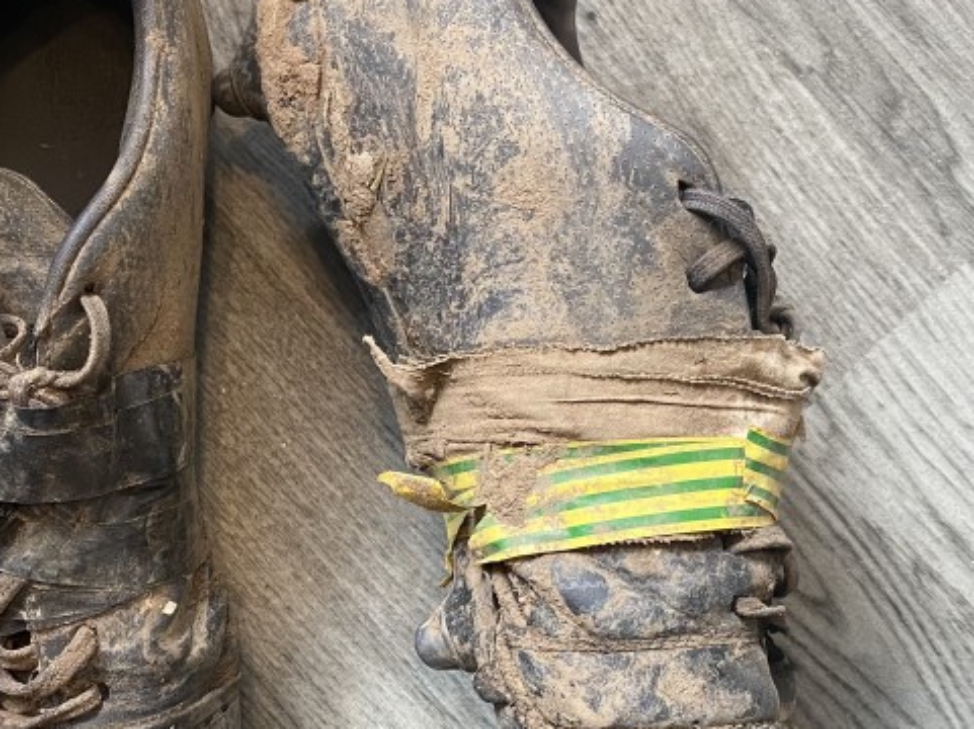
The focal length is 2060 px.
required jaw opening for the green and yellow striped tape seen at x=606, y=491 (cm): 2
estimated 3D distance, the green and yellow striped tape seen at x=606, y=491 to the muddy rugby boot seen at x=37, y=468 (cm): 13
